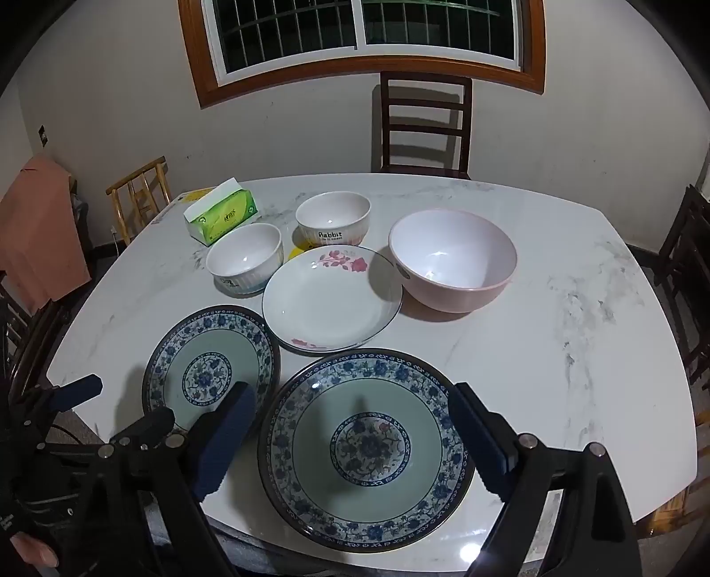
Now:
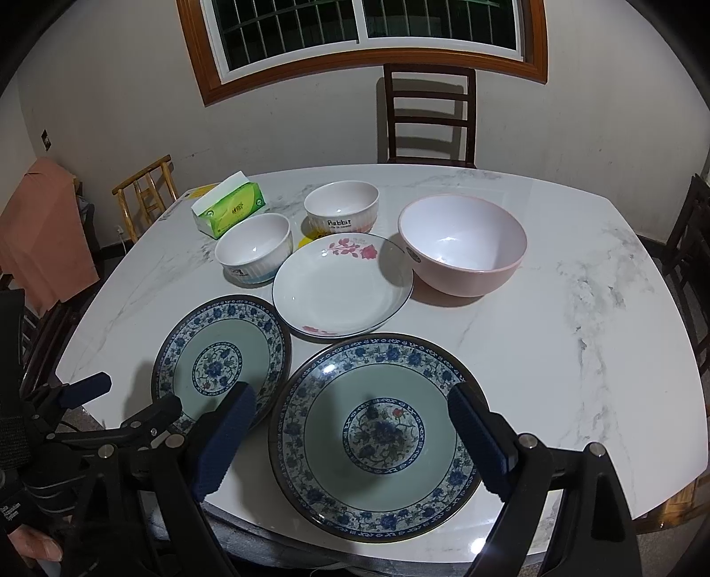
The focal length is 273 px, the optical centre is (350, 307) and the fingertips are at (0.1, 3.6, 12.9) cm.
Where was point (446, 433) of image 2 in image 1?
[431, 448]
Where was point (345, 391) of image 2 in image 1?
[333, 404]
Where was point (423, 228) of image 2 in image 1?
[414, 244]
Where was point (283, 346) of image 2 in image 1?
[272, 359]
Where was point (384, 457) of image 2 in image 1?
[371, 470]
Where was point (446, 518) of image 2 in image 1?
[431, 529]
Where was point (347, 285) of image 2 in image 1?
[336, 298]
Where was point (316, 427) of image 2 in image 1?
[304, 439]
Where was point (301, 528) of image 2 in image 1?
[291, 537]
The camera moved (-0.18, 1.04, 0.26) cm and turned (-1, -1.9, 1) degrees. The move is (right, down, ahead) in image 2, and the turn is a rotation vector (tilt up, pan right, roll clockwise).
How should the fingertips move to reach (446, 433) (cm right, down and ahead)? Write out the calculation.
Same point in image 1: (431, 448)
Lens distortion: too large to triangulate
Depth ≈ 21.4 cm
Right of the camera ≈ 8.6 cm
Down from the camera ≈ 11.3 cm
From the fingertips = (right, down, depth) - fingertips = (8.6, 11.3, 21.4) - (0.1, 3.6, 12.9) = (8.5, 7.7, 8.5) cm
If I closed now, would that point be between the fingertips? no
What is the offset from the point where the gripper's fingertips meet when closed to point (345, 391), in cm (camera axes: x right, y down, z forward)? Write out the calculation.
Same point in image 1: (333, 404)
Lens distortion: small
With the camera's turn undone = (333, 404) rotated by (1, 1.9, -1) degrees = (344, 399)
Disparity in y = 399 - 391 = 8 px, too small to triangulate
Depth ≈ 25.6 cm
Right of the camera ≈ -0.5 cm
Down from the camera ≈ 8.2 cm
From the fingertips = (right, down, depth) - fingertips = (-0.5, 8.2, 25.6) - (0.1, 3.6, 12.9) = (-0.6, 4.6, 12.7) cm
If I closed now, would that point be between the fingertips? no
